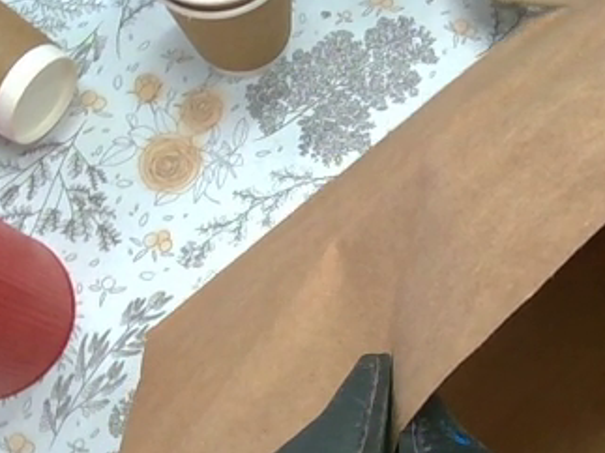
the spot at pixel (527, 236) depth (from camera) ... 11 centimeters.
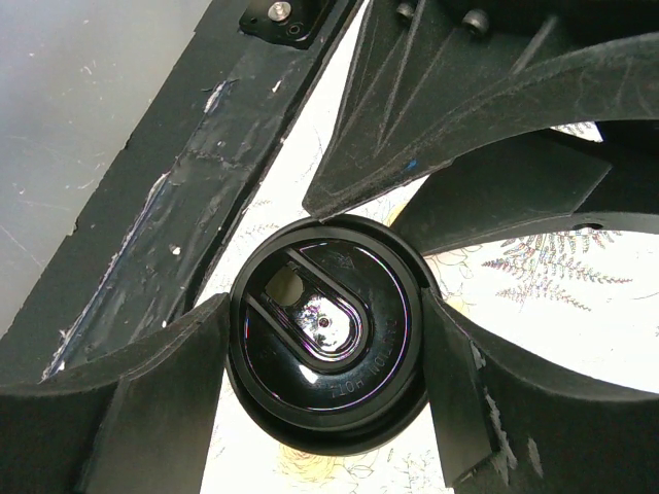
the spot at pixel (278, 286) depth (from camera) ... 15 centimeters.
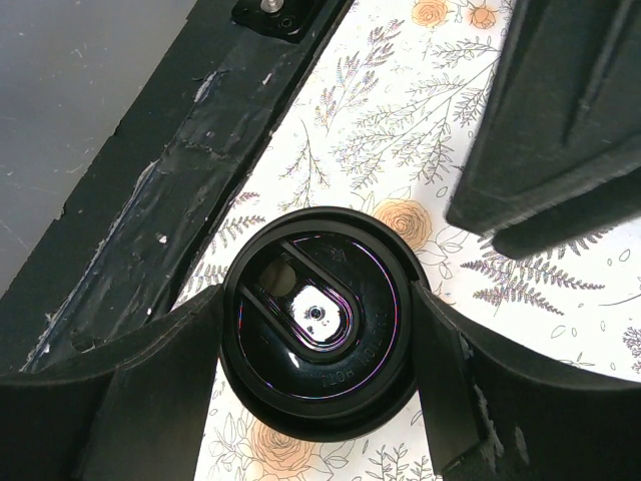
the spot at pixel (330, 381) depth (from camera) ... 14 centimeters.
